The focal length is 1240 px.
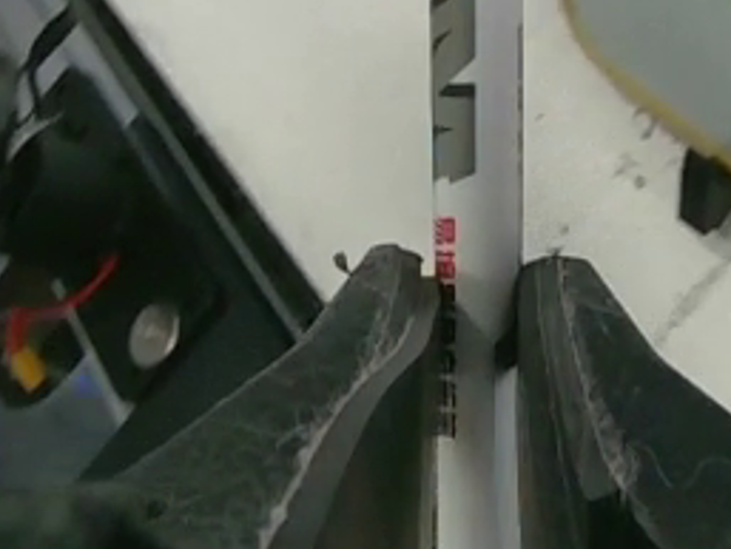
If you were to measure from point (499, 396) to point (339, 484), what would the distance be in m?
0.070

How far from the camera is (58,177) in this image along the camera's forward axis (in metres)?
0.573

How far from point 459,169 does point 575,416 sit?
4.9 centimetres

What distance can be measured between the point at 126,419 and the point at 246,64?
6.89 inches

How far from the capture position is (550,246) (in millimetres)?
466

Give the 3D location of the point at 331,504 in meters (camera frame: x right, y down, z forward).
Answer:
(-0.002, 0.013, 0.076)

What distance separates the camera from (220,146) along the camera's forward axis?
0.601 metres

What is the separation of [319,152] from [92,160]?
116mm

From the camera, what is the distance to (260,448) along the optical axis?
88 millimetres

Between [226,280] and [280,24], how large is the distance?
0.420 feet

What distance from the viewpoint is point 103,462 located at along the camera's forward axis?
58.6cm

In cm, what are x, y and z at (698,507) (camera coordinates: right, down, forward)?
(2.0, 1.4, 7.4)

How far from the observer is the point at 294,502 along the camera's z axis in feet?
0.250

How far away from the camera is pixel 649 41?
0.398 metres

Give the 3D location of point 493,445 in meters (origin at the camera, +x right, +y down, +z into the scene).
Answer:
(0.016, 0.020, 0.150)

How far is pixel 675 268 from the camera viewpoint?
1.407ft

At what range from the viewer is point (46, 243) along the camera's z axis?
584 millimetres
